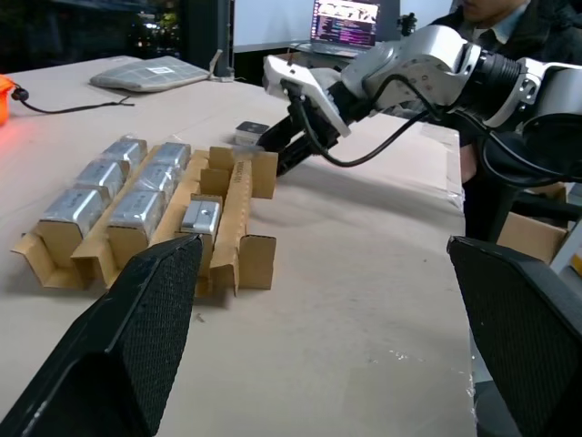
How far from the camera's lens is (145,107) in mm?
577

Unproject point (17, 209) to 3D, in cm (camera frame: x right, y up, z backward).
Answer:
(-24.4, 1.1, -31.8)

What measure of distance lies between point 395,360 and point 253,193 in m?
0.218

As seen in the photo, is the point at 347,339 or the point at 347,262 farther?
the point at 347,262

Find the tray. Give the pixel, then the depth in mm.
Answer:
(238, 208), 288 mm

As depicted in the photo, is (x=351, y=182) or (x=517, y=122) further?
(x=351, y=182)

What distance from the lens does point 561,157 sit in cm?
33.3

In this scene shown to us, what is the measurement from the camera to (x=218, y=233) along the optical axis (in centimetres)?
25.7

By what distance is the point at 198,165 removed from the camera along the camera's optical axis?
1.134ft

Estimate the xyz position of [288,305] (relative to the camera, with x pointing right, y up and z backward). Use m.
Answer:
(-0.001, -0.060, -0.261)

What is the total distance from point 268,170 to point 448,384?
0.243 metres

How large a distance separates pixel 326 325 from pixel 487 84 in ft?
0.866

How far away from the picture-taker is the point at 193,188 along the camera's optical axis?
0.311m

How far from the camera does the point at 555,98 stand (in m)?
0.310

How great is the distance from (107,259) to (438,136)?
0.585 metres

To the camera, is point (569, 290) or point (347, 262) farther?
point (347, 262)

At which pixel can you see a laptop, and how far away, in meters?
(346, 18), 1.506 meters

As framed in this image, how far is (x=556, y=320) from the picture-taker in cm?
6.2

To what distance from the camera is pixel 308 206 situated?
1.243 feet
